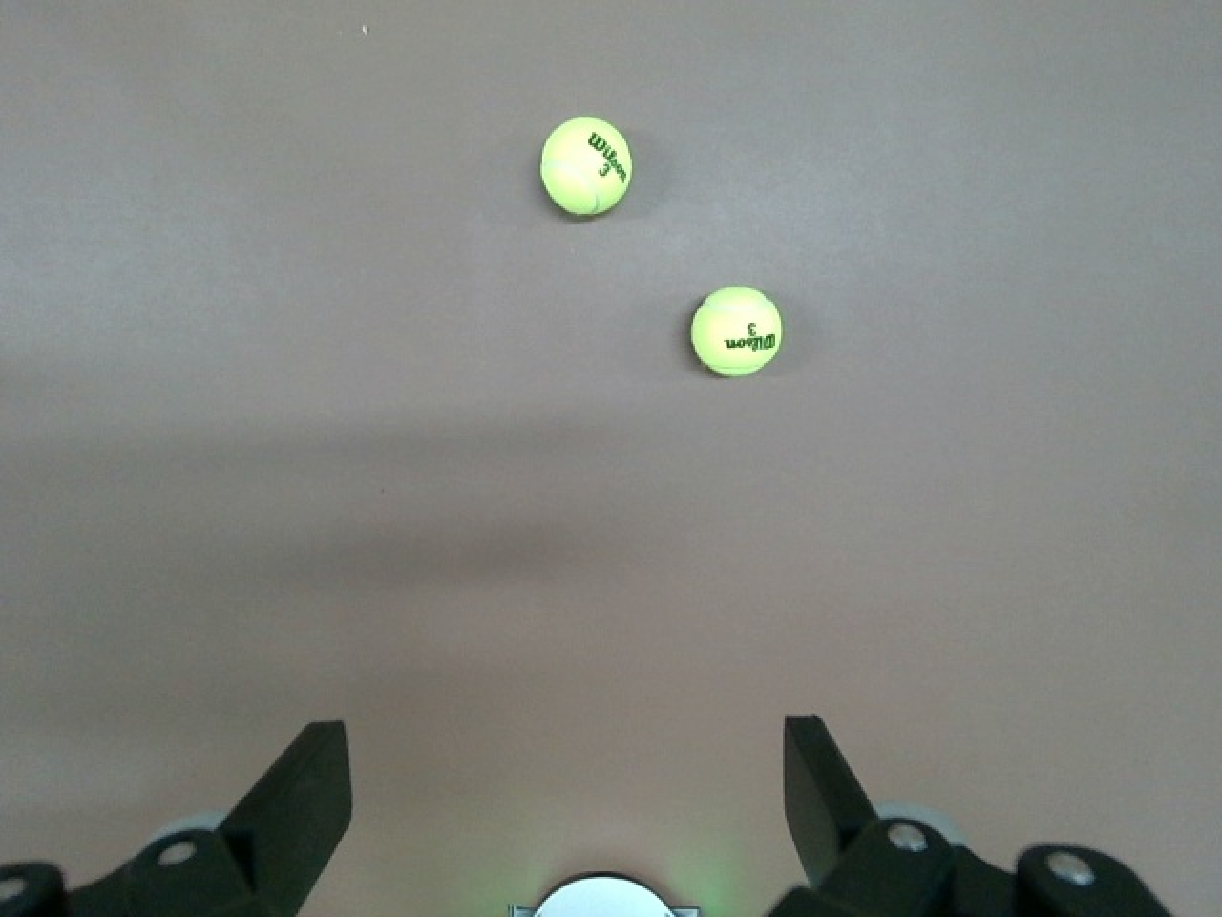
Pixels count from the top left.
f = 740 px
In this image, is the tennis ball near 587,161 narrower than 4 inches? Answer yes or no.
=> yes
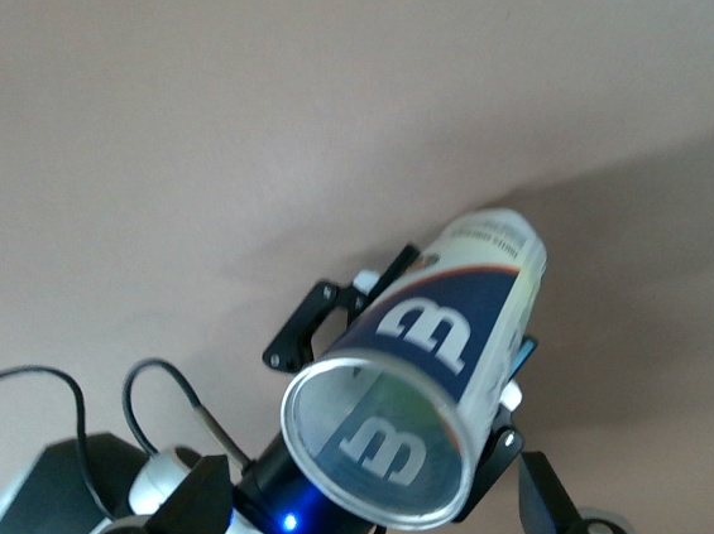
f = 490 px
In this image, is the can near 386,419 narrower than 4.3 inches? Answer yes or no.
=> yes
